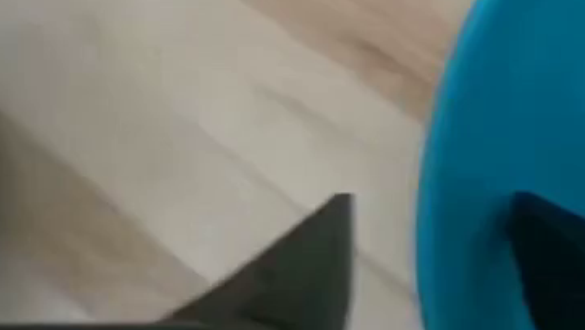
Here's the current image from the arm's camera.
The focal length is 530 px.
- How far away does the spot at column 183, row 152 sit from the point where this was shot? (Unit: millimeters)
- Approximately 179 mm.
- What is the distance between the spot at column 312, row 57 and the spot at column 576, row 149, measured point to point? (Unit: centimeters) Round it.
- 8 cm
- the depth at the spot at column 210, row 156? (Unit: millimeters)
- I'd estimate 175 mm.
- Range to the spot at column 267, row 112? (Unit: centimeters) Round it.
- Its depth is about 16 cm.
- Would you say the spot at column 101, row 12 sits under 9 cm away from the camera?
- nope
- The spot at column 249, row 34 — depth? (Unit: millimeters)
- I'd estimate 161 mm.
